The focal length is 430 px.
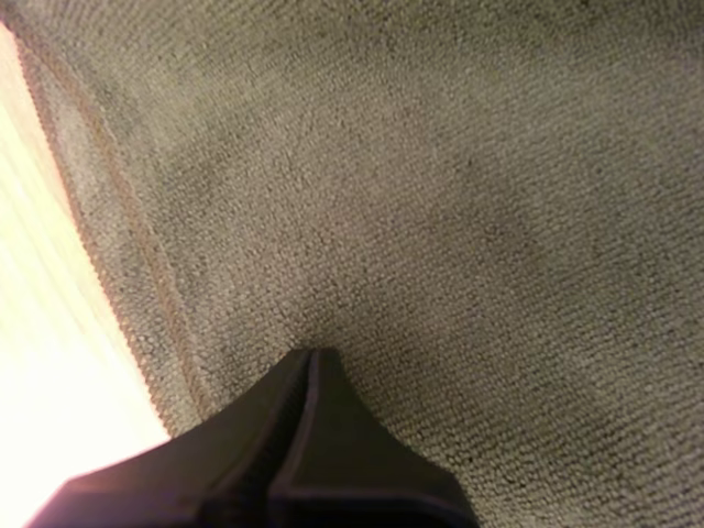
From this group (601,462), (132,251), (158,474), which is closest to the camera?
(158,474)

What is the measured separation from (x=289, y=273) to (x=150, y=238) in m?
0.063

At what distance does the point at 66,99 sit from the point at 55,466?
0.502 feet

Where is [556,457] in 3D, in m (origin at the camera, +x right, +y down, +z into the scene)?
(0.067, 0.067, 0.144)

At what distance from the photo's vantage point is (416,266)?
160mm

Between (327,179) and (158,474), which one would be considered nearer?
(158,474)

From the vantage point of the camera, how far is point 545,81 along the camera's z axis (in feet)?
0.519

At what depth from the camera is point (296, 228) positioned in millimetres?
169

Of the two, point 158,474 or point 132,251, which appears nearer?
point 158,474

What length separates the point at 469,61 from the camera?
0.536ft

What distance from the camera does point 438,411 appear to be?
15.3 centimetres

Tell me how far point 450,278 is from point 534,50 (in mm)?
92

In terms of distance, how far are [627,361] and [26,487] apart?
20.2 centimetres

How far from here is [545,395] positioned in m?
0.147

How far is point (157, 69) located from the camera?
185mm

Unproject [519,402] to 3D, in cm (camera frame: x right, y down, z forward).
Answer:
(5.6, 4.9, 14.9)

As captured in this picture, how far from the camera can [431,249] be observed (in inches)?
6.29

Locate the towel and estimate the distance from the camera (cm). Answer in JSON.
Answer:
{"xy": [494, 221], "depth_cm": 15.7}
